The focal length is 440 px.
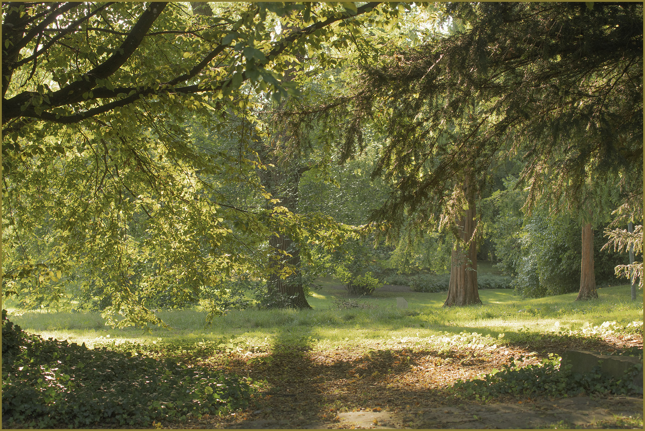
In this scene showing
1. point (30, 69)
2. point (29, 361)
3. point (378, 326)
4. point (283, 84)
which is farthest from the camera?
point (378, 326)

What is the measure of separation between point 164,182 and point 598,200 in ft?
25.7

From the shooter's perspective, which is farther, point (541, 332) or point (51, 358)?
point (541, 332)

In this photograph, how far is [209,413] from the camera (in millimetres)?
4703

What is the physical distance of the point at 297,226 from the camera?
711cm

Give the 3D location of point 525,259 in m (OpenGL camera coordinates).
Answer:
(9.46, -2.08, -20.69)

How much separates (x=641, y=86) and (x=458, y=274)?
33.4ft

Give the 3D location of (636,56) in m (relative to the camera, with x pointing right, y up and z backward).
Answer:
(3.75, 1.90, -5.29)

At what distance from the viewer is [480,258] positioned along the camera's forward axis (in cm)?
4084

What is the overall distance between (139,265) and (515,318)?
37.0 feet

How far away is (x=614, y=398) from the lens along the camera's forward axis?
13.5 ft

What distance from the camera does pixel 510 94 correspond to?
5.64 metres

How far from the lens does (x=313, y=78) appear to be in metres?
7.95

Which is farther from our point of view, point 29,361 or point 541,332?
point 541,332

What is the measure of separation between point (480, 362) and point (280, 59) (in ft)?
16.8

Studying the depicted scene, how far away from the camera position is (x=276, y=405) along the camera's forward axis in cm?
517

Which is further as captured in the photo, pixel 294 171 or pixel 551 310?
pixel 294 171

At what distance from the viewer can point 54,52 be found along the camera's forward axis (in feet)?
21.6

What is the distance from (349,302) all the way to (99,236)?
9673mm

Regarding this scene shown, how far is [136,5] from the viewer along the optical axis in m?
7.31

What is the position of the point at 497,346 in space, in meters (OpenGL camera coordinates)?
(2.92, -2.18, -7.39)

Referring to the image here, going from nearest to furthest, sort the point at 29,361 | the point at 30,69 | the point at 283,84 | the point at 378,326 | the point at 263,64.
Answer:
the point at 283,84
the point at 263,64
the point at 29,361
the point at 30,69
the point at 378,326

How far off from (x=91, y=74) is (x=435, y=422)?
207 inches
